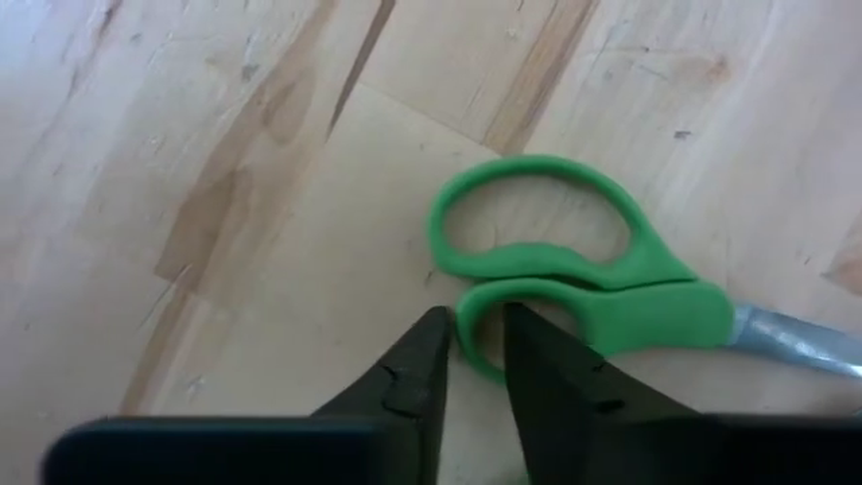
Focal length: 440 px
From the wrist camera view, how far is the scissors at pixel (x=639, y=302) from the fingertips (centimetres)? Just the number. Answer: 3.9
